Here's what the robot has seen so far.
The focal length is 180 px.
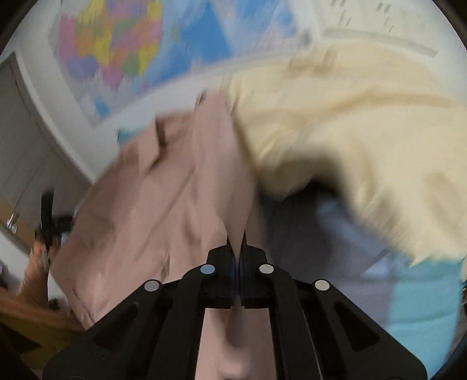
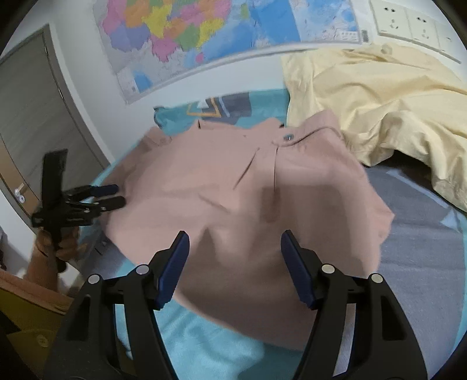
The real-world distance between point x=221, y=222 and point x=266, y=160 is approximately 3.8 inches.
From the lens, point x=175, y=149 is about 12.5 inches away.
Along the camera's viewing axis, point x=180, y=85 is 20.1 inches out.
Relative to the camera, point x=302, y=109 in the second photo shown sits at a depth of 9.6 inches.
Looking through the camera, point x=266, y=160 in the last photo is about 8.5 inches away.
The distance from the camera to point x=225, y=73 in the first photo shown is 12.5 inches.
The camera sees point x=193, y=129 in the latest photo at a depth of 13.7 inches.
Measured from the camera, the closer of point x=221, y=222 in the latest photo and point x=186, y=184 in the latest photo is point x=221, y=222 in the latest photo.
